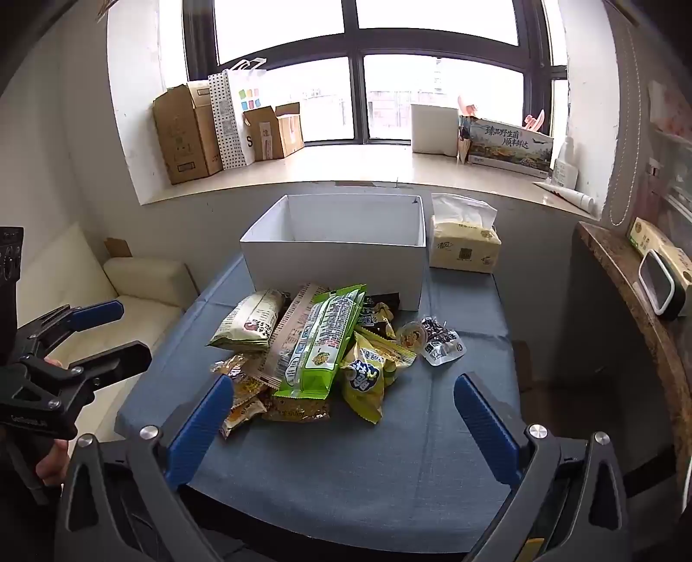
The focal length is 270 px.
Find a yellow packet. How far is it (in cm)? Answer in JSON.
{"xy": [361, 365], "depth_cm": 28.5}
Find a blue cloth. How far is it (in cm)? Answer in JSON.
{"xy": [409, 483], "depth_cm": 22.9}
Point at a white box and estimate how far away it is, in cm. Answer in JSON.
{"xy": [359, 225], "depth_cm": 55.7}
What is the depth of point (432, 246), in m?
0.473
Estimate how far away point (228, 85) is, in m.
0.633
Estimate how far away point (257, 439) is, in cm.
28.1
